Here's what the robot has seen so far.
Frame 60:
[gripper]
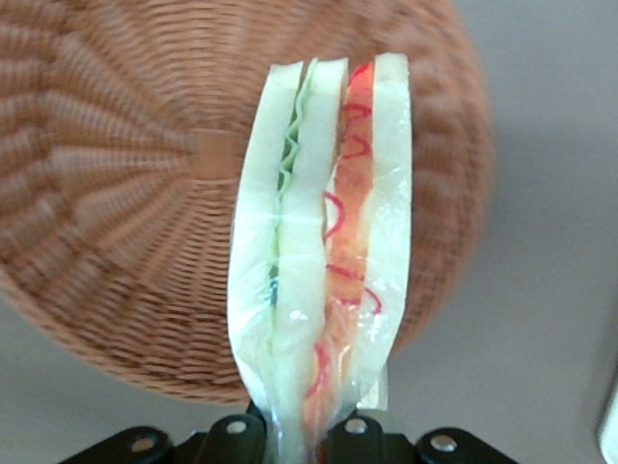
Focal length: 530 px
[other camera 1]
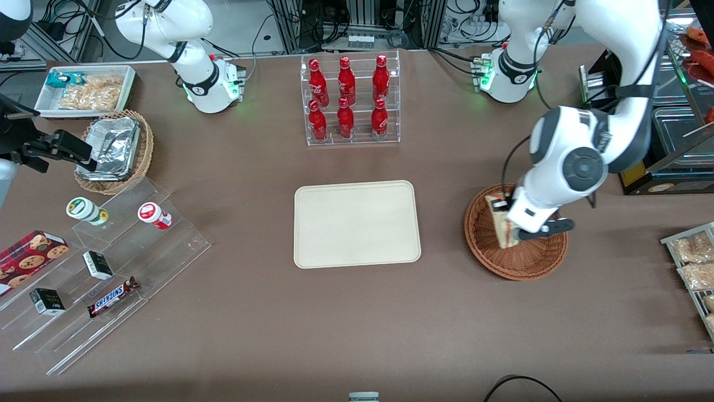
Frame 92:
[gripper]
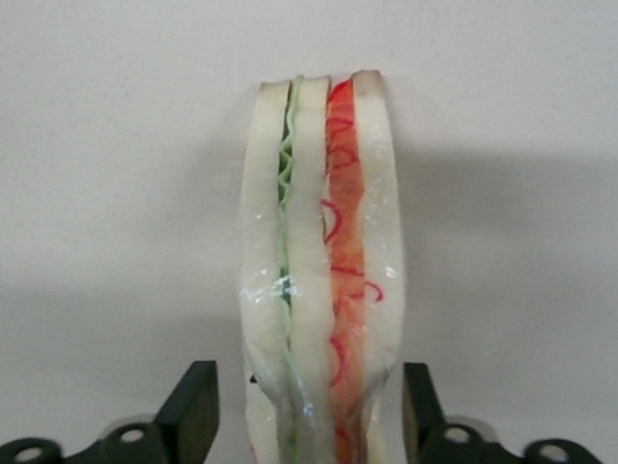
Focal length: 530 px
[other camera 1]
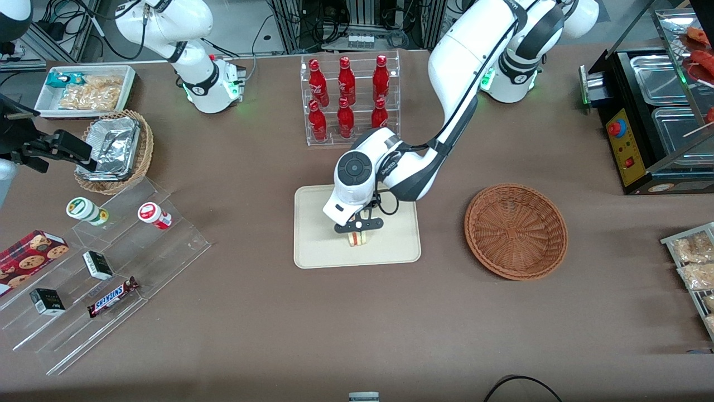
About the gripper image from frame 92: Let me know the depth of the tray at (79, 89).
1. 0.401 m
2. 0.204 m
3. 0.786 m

2

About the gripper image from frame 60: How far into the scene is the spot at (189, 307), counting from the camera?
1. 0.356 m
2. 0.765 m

1

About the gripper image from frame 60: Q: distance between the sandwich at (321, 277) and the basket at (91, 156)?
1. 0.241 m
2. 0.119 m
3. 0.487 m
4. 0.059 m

1

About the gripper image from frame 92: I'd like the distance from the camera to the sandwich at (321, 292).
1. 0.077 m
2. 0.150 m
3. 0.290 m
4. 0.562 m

2

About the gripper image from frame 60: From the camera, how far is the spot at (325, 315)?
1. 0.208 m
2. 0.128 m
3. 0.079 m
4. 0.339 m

2

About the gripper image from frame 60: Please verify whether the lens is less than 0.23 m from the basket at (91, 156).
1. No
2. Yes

1

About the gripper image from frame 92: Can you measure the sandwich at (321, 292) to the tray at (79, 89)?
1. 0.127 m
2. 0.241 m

1

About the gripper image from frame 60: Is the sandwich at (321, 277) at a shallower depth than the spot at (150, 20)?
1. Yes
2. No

1

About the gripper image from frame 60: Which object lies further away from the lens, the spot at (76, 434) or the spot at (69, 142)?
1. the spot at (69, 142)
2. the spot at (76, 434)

2

